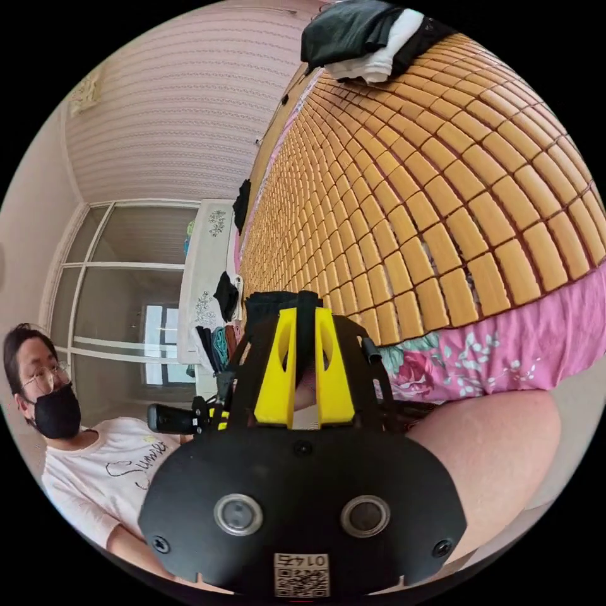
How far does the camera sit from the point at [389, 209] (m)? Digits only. 0.131
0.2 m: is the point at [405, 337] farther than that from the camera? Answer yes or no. No
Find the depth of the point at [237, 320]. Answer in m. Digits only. 1.009
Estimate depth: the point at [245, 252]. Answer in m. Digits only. 0.980
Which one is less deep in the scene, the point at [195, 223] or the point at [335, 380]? point at [335, 380]
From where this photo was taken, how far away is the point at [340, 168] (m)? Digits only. 0.188
